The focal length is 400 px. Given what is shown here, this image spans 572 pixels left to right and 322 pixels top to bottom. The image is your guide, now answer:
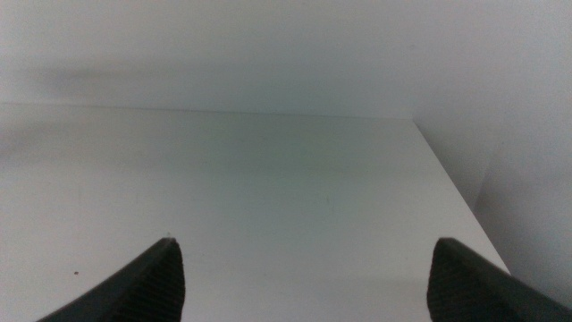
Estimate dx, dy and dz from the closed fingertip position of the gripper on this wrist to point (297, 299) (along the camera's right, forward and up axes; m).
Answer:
(0.006, 0.195, -0.074)

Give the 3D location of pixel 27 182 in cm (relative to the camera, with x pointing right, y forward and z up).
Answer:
(-27.6, 44.2, -2.2)

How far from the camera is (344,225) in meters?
0.398

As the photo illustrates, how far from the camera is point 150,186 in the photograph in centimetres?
44.6

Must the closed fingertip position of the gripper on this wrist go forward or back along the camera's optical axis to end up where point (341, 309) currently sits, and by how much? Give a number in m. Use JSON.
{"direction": "forward", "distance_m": 0.188}

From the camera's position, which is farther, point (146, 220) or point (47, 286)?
point (146, 220)

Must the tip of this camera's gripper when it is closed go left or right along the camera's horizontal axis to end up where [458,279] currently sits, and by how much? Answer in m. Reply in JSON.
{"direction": "right", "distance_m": 0.037}

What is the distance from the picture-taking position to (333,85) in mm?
617

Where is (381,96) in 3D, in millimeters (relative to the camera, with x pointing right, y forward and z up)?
(156, 626, 103)

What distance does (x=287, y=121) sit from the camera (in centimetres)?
62.9

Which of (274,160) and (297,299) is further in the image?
(274,160)

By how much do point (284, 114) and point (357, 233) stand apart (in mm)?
302

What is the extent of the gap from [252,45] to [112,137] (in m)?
0.235

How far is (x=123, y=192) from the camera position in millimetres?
433

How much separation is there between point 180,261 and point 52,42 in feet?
1.950

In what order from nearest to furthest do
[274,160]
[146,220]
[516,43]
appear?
[146,220] → [274,160] → [516,43]

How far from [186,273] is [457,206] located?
29.0cm

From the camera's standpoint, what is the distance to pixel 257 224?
39.6cm

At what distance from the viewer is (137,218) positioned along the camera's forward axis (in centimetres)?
39.5

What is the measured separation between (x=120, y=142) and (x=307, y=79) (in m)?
0.283

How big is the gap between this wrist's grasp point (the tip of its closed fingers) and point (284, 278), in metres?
0.224

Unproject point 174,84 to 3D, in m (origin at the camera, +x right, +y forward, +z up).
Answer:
(-0.161, 0.618, 0.120)

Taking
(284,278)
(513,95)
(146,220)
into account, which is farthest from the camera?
(513,95)

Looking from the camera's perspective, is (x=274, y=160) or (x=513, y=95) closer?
(x=274, y=160)

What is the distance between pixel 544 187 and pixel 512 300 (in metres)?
0.577

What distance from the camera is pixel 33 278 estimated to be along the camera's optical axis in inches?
12.69

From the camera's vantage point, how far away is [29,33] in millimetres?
581
